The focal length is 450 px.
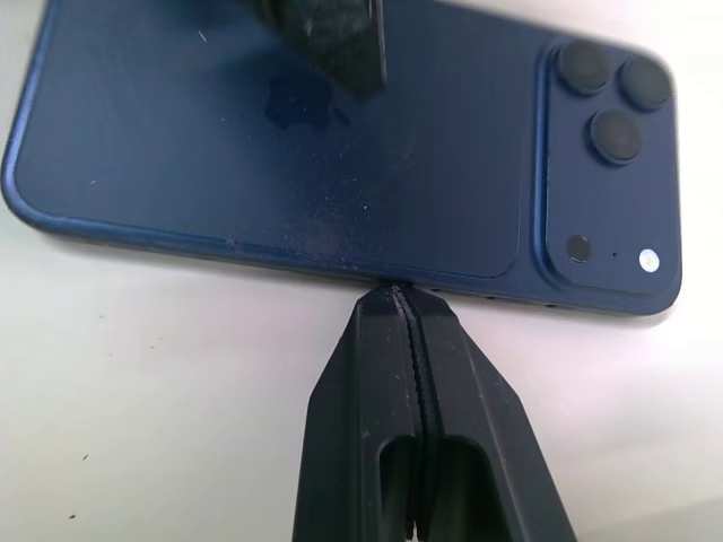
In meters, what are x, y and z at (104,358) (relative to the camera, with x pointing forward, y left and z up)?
(0.094, 0.053, -0.019)

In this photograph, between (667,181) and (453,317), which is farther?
(667,181)

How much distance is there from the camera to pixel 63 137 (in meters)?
0.087

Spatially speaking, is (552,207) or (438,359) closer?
(438,359)

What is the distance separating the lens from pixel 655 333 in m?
0.115

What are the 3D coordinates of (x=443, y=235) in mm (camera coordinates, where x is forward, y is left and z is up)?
(96, -19, 8)

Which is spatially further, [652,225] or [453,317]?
[652,225]

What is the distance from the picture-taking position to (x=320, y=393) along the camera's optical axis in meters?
0.066

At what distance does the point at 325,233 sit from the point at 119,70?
0.054 meters

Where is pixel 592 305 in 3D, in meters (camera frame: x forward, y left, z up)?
(0.108, -0.058, -0.008)

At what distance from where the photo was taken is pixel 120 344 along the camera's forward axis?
0.310 feet

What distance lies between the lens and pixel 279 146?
0.093m

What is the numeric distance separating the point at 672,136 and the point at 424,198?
79mm

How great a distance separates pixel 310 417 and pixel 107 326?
5.7cm

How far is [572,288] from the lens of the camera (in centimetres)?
10.4

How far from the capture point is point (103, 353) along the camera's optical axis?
0.094 meters

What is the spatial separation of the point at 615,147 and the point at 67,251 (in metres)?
0.135

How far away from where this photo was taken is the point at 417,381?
0.064m

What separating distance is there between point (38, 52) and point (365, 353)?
0.089 metres

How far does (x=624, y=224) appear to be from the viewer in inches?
4.40
